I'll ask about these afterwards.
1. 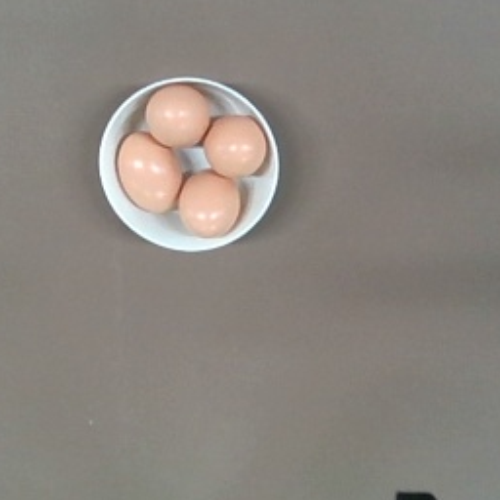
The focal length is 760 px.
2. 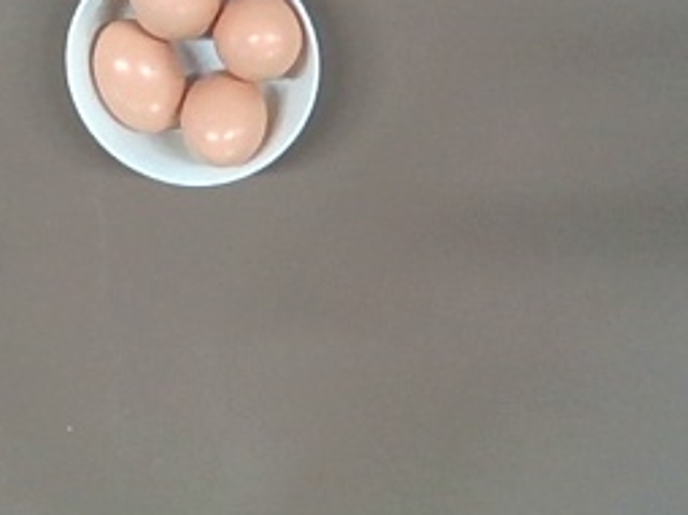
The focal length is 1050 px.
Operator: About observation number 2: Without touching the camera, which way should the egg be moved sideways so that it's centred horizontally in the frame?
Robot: Right
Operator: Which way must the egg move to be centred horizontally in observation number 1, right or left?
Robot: Right
